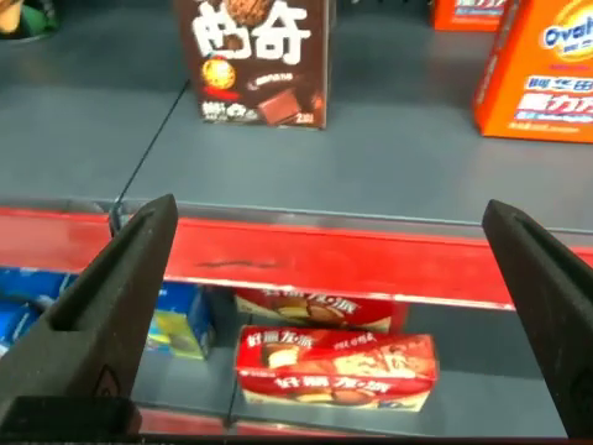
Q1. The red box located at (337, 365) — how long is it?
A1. 23.1 centimeters end to end.

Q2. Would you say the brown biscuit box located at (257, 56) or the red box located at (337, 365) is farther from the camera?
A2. The red box is the more distant one.

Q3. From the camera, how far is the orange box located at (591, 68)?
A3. I'd say 22.8 centimeters.

